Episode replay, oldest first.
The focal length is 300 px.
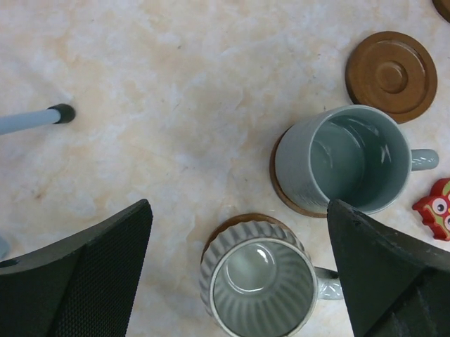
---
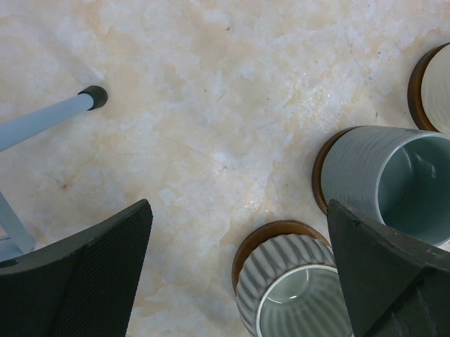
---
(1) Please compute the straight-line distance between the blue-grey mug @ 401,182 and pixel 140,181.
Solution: ~10.3 inches
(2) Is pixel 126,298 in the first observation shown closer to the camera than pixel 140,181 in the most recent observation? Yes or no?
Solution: Yes
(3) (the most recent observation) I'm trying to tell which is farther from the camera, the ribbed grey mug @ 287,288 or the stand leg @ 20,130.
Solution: The ribbed grey mug
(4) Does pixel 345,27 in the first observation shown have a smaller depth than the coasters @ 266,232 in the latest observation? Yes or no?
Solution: No
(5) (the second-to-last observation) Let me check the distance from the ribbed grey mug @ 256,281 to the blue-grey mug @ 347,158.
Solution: ~6.4 inches
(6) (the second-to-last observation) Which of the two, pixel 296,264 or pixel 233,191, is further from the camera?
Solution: Pixel 233,191
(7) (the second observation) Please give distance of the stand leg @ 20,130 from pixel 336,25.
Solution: ~11.5 inches
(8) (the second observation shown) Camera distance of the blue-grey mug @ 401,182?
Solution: ~11.9 inches
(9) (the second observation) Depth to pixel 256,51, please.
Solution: ~11.7 inches
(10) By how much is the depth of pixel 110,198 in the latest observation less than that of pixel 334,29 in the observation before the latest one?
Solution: 2.3 inches
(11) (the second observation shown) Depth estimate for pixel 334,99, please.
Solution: ~12.1 inches
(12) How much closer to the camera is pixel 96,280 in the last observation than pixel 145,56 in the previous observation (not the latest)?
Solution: 9.5 inches
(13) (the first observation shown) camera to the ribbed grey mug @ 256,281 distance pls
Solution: ~12.1 inches
